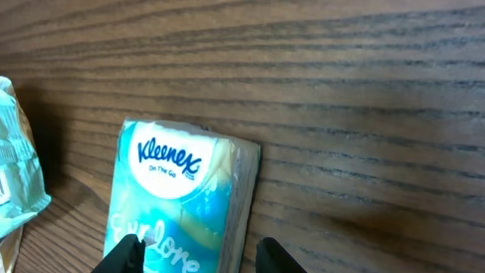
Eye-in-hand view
For alignment with the Kleenex pack at (186, 166), how should the TCP move across and up or down in its own frame?
Left 0.8 centimeters, up 1.5 centimeters
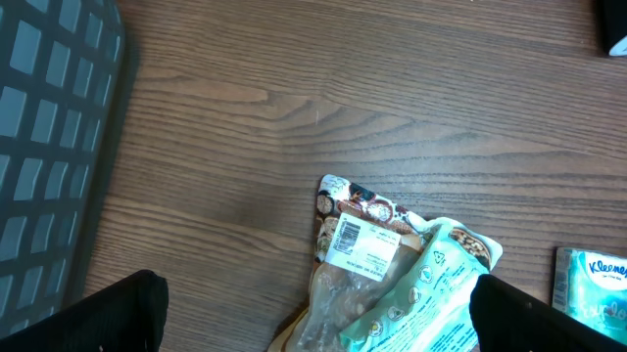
For alignment with the grey basket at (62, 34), how should the TCP move across and up or down in its own frame?
Left 15.2 centimeters, up 6.6 centimeters
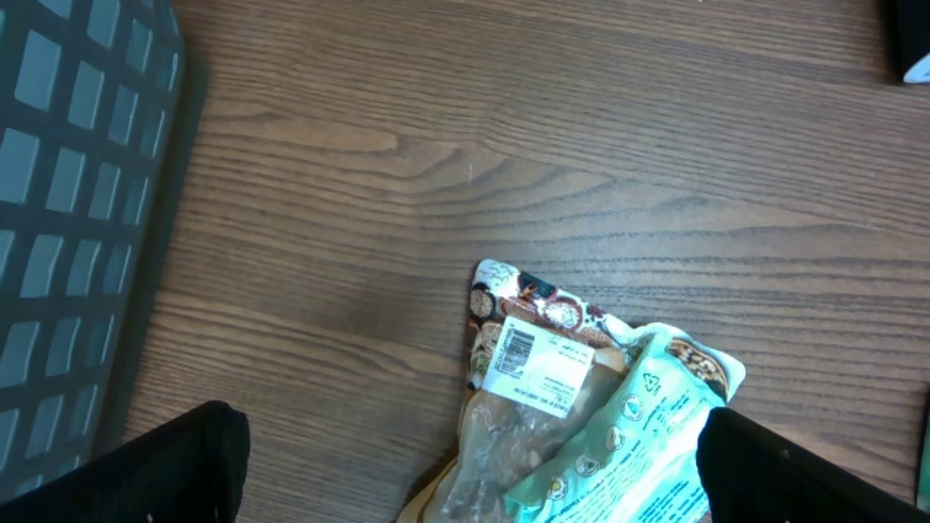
For alignment with the grey basket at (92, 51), how should the TCP move across and up or down in its own frame?
Left 15.2 centimeters, up 6.6 centimeters
